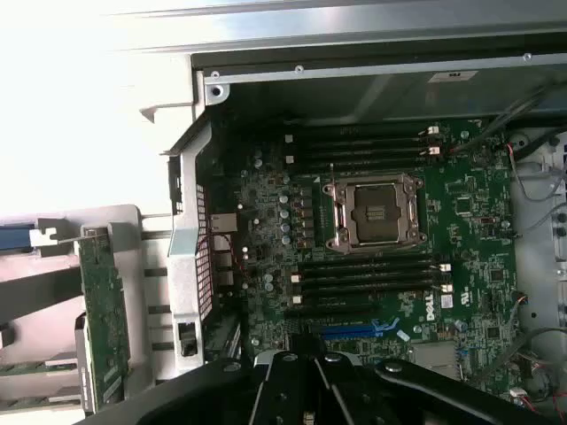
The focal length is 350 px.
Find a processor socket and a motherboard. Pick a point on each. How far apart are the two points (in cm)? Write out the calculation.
Processor socket: at (375, 212), depth ~ 35.3 cm
Motherboard: at (365, 236), depth ~ 35.2 cm
Offset in the image plane ~ 2.7 cm
Depth offset = 35.3 - 35.2 = 0.1 cm
Total distance = sqrt(offset in the image plane**2 + depth offset**2) = sqrt(2.7**2 + 0.1**2) = 2.7 cm
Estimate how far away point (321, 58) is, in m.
0.21
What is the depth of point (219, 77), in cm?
20.6
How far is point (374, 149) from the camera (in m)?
0.35
